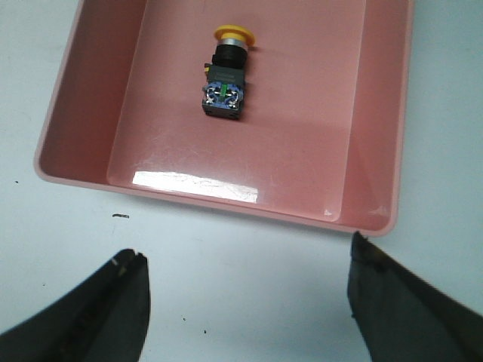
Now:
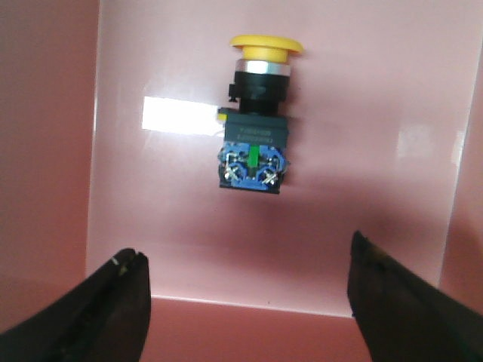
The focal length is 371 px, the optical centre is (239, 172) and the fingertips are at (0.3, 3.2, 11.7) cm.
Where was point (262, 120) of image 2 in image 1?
[230, 70]
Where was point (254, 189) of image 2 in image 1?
[222, 109]
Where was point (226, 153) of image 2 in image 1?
[208, 87]
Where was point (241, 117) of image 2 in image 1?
[218, 67]
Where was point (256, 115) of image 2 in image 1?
[227, 67]
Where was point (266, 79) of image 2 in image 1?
[233, 48]
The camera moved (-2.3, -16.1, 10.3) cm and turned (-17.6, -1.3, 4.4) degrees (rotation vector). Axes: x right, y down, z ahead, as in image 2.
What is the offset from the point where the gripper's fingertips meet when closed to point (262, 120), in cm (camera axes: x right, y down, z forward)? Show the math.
Match in image 1: (230, 70)
Lens distortion: small
Without the rotation = (230, 70) rotated by (17.6, 1.3, -4.4) degrees = (224, -68)
Parallax in y = -68 - 120 = -188 px
Pixels from centre = -68 - 172 = -240 px
Depth = (focal length · move down - pixels from centre · move ahead) / parallax = (371 · (-16.1) - (-240) · 10.3) / (-188) = (-5973.1 - (-2472)) / (-188) = -3501.1 / (-188) = 18.6 cm
Right of the camera = (x - centre x) · depth / focal length = (262 - 239) · 18.6 / 371 = 1.2 cm
Down from the camera = (y - centre y) · depth / focal length = (120 - 172) · 18.6 / 371 = -2.6 cm
From the fingertips = (right, down, depth) - fingertips = (1.2, -2.6, 18.6) - (0.3, 3.2, 11.7) = (0.9, -5.8, 6.9) cm
Is that point where the fingertips would close? no
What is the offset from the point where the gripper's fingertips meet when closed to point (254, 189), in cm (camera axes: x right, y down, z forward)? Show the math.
Match in image 1: (222, 109)
Lens distortion: small
Without the rotation = (222, 109) rotated by (17.6, 1.3, -4.4) degrees = (219, -17)
Parallax in y = -17 - 189 = -206 px
Pixels from centre = -17 - 172 = -189 px
Depth = (focal length · move down - pixels from centre · move ahead) / parallax = (371 · (-16.1) - (-189) · 10.3) / (-206) = (-5973.1 - (-1946.7)) / (-206) = -4026.4 / (-206) = 19.5 cm
Right of the camera = (x - centre x) · depth / focal length = (254 - 239) · 19.5 / 371 = 0.8 cm
Down from the camera = (y - centre y) · depth / focal length = (189 - 172) · 19.5 / 371 = 0.9 cm
From the fingertips = (right, down, depth) - fingertips = (0.8, 0.9, 19.5) - (0.3, 3.2, 11.7) = (0.5, -2.3, 7.8) cm
Is that point where the fingertips would close? no
